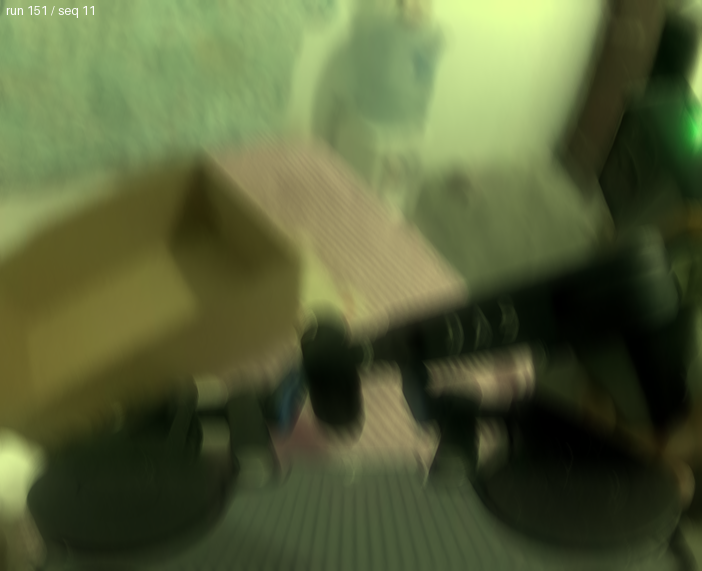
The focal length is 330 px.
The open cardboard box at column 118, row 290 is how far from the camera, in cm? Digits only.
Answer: 31.0
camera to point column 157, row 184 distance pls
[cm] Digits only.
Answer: 31.3
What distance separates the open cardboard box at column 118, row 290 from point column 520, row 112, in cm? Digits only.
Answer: 207.8
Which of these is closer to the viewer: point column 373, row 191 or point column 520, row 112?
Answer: point column 373, row 191
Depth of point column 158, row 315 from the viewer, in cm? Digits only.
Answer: 29.8
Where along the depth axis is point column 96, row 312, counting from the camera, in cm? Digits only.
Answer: 28.5
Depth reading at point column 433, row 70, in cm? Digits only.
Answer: 86.9
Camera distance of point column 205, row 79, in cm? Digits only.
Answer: 74.5
